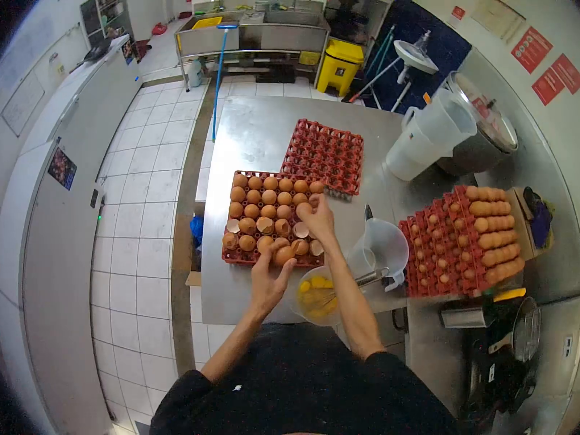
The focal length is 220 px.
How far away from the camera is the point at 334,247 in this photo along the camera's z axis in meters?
0.47

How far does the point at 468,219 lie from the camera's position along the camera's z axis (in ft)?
1.41

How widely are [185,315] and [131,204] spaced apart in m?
0.97

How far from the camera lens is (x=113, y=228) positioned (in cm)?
135.6

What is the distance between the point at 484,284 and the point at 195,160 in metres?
1.87

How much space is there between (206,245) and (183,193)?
1095 millimetres

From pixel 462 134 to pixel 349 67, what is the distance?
1720mm

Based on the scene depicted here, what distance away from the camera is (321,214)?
1.691 feet

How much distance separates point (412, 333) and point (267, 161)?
0.82 m

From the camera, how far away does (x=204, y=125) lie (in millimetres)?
1748

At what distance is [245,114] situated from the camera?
2.839ft

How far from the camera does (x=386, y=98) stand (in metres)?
1.89

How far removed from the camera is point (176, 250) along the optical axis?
4.722 feet

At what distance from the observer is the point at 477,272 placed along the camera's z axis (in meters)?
0.39

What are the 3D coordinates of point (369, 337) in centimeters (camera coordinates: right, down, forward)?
(14.4, 22.5, 35.5)

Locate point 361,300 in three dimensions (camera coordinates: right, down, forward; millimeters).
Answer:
(143, 171, 418)

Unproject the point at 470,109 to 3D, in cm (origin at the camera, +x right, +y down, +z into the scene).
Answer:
(68.4, -41.9, 57.0)

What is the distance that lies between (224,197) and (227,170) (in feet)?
0.38
